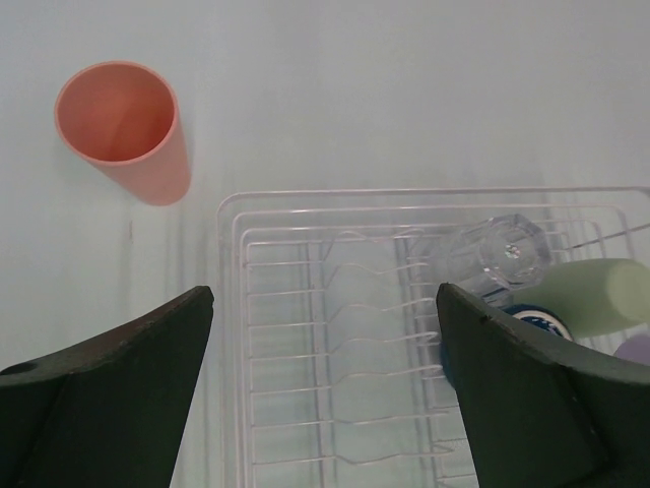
**Question:** Which border of the frame, left or right, lies furthest from the salmon-pink cup?
**Answer:** right

**Question:** If the salmon-pink cup swapped spots with whatever lies at the centre of the frame, would the salmon-pink cup head right or left?
**Answer:** right

